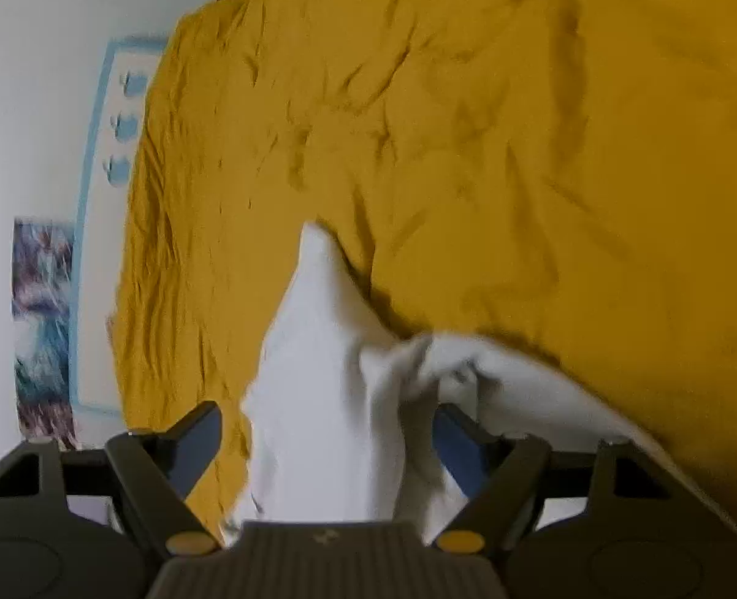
Tell me which of the spot at pixel (482, 241) and the yellow bedspread near (548, 135) sits nearer to the lens.

The yellow bedspread near (548, 135)

Which object lies further away from the lens, the spot at pixel (111, 86) or the poster near (43, 319)?

The poster near (43, 319)

At what distance from the camera does the spot at pixel (81, 230) appear?

1.6 metres

quick check: the spot at pixel (43, 415) or the spot at pixel (500, 357) closer to cam?

The spot at pixel (500, 357)

Am I right that the spot at pixel (63, 383) is closer to the camera than the spot at pixel (515, 168), or not?

No

